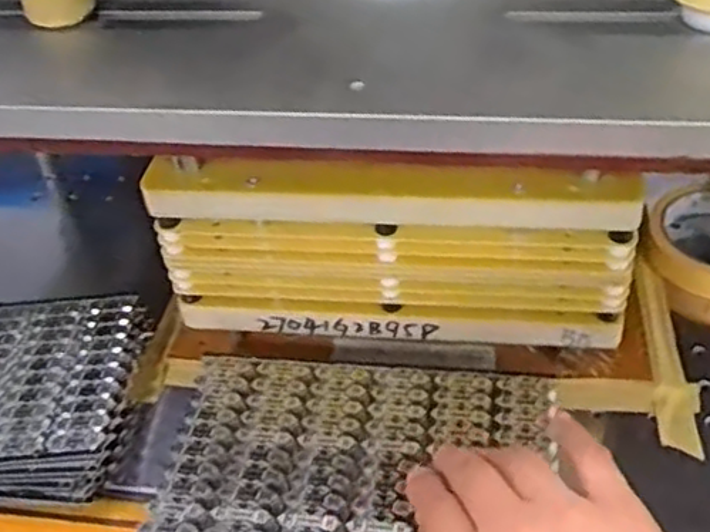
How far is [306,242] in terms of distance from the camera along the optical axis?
17.02 inches

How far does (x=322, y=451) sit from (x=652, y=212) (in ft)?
0.911

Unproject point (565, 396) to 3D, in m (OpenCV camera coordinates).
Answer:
(0.117, 0.072, 0.463)

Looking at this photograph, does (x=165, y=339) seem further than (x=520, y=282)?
Yes

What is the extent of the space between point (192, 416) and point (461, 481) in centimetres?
15.5

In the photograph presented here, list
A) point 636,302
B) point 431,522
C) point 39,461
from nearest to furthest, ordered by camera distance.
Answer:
point 431,522 < point 39,461 < point 636,302

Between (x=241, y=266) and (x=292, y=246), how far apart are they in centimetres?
3.6

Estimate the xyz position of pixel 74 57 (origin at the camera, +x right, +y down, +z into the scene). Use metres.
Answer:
(-0.137, -0.102, 0.405)

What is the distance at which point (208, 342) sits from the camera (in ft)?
1.692

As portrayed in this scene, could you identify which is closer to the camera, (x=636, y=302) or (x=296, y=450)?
(x=296, y=450)

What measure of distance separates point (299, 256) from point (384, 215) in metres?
0.056

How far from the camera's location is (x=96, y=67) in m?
0.395

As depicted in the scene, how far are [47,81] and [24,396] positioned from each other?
0.176m

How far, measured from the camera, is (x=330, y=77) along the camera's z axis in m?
0.359

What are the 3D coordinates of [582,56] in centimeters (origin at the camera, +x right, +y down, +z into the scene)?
(10.2, -9.4, 36.6)

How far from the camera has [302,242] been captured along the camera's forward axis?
0.433 meters

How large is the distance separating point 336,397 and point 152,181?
146 mm

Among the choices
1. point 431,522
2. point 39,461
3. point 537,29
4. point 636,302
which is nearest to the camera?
point 431,522

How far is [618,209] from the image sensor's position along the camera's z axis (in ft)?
1.286

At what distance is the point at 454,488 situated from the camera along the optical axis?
35.0cm

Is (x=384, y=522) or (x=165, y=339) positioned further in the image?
(x=165, y=339)

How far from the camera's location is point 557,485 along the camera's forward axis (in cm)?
33.0

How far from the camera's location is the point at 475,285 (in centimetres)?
43.4
